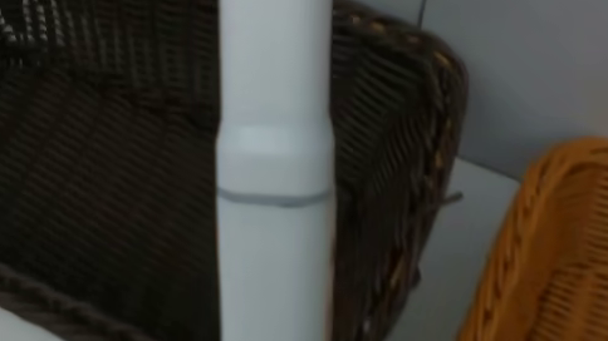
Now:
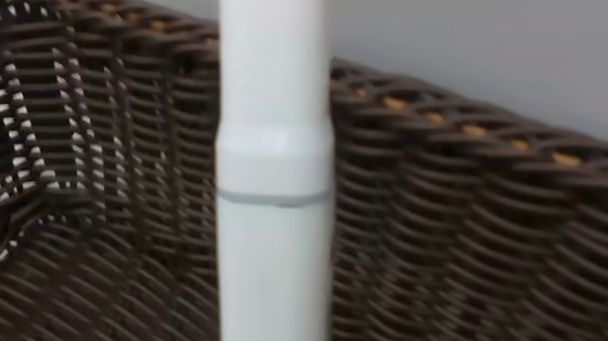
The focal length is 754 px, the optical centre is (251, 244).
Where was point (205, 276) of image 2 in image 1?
[124, 95]
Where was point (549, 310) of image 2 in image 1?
hidden
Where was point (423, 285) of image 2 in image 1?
hidden
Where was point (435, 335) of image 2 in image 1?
hidden
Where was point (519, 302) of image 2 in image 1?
hidden
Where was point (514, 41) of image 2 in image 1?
out of view
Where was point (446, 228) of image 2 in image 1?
hidden
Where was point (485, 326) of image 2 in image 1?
hidden
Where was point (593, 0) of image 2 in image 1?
out of view
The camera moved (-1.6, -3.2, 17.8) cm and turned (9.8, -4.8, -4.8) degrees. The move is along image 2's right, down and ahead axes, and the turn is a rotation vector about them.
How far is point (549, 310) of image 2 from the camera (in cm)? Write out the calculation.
Match in image 1: hidden, so can't triangulate
Depth ≈ 29.8 cm
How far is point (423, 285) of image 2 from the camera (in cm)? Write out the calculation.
Match in image 1: hidden, so can't triangulate
Depth ≈ 32.2 cm
